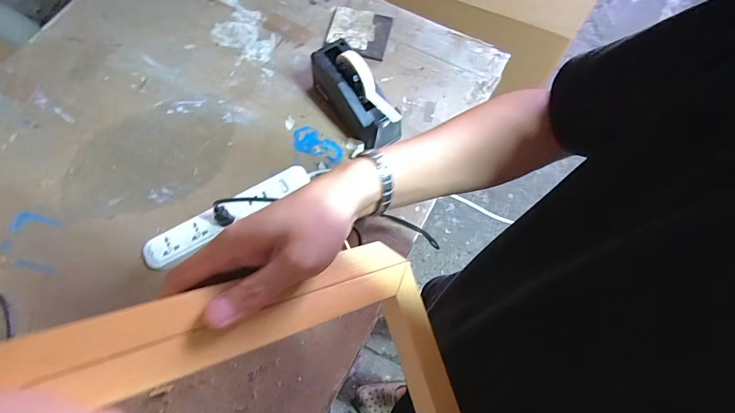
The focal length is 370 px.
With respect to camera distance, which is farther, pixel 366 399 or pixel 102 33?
pixel 366 399

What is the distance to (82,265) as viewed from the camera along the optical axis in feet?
2.030

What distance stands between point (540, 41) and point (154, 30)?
55.14 inches

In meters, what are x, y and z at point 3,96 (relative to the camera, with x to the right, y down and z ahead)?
(-0.716, -0.217, 0.735)

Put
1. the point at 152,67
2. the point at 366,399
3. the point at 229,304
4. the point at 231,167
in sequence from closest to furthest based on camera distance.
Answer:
the point at 229,304 < the point at 231,167 < the point at 152,67 < the point at 366,399

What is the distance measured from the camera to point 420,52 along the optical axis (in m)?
0.801

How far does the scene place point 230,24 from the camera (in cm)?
82.0

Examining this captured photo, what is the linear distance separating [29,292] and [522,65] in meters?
1.758

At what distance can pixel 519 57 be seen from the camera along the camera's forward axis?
1597mm

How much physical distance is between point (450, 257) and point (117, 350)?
1.323m

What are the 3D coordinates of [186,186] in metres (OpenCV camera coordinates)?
(-0.333, -0.038, 0.686)

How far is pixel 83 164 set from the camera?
2.292ft

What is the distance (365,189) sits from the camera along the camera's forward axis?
275mm

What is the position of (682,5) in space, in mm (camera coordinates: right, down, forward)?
(1630, -1043, 1932)

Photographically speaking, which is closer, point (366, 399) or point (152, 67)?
point (152, 67)

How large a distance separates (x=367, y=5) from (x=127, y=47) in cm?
51.8

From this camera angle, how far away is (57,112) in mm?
731

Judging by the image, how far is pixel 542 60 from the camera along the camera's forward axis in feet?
5.190

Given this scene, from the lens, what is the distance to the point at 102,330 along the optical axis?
0.205m

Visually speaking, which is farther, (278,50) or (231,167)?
(278,50)

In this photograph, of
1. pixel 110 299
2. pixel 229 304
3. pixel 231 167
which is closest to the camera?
pixel 229 304

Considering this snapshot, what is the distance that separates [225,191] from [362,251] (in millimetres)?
460

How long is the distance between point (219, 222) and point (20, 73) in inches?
21.88
